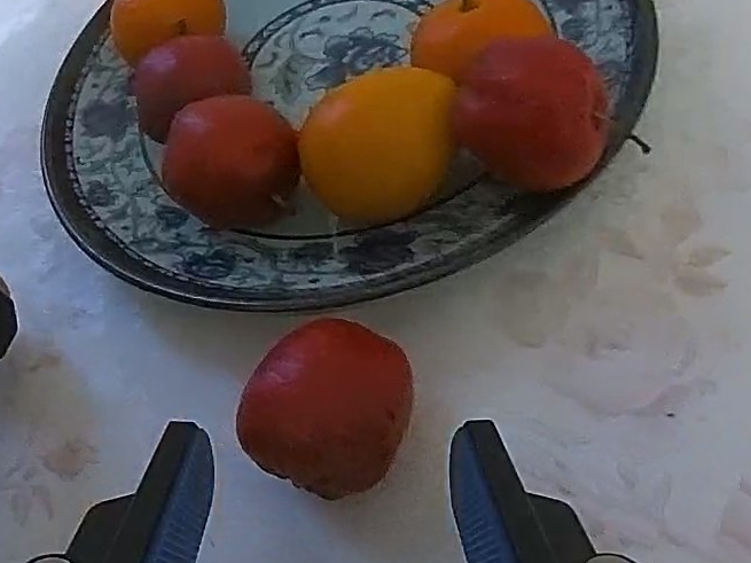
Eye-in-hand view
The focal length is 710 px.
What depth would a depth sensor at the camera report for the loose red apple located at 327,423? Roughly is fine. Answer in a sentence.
It's roughly 12 cm from the lens.
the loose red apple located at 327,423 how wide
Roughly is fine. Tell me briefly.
About 3 cm across.
